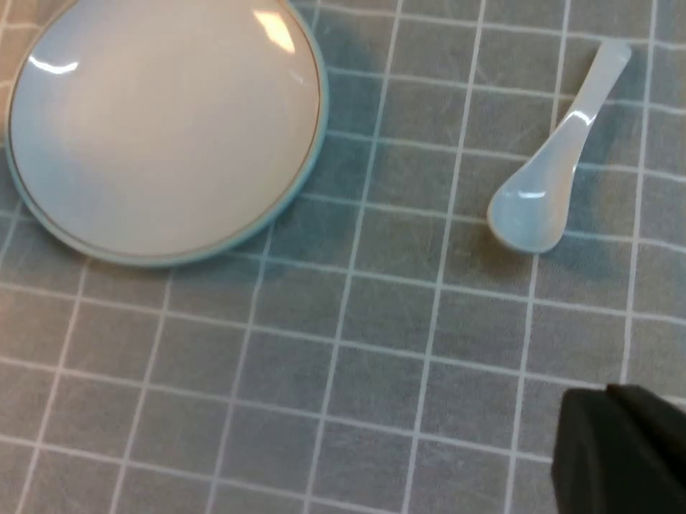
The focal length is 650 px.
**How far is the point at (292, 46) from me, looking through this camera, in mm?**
About 372 mm

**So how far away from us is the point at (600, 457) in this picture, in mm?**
About 88 mm

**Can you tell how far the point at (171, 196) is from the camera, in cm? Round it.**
About 37 cm

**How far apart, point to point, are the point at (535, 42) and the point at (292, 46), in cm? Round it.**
About 14 cm

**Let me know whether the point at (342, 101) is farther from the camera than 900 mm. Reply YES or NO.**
NO

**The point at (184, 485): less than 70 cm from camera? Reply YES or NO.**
YES

